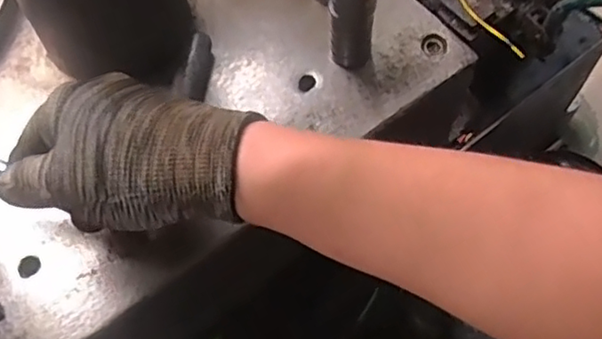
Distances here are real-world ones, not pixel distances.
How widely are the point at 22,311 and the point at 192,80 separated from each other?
0.19m

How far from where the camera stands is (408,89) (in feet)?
1.50

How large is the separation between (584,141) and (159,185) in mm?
792

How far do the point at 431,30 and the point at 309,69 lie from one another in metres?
0.10

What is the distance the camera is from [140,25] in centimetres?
41.6

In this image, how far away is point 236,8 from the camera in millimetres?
499

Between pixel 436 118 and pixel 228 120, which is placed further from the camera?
pixel 436 118

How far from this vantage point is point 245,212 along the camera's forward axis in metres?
0.31

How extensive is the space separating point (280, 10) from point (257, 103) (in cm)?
9.4

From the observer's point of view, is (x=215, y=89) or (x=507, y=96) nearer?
(x=215, y=89)

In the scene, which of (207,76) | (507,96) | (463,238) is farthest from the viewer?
(507,96)

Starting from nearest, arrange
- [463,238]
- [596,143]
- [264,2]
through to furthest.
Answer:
[463,238]
[264,2]
[596,143]

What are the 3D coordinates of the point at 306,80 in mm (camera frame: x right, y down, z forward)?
(4, -67, 466)

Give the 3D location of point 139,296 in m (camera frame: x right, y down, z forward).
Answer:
(-0.102, 0.080, 0.397)

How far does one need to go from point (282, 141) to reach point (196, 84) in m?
0.17

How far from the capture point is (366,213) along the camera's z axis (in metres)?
0.31

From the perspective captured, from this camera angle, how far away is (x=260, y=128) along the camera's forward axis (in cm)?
31.5

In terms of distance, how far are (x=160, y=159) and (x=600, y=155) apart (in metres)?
0.81

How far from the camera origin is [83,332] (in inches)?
15.11

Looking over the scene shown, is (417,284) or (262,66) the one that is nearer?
(417,284)

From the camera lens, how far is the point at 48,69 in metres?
0.47

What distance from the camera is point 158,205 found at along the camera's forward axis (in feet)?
0.99

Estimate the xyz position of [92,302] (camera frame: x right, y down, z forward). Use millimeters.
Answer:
(-129, 82, 392)
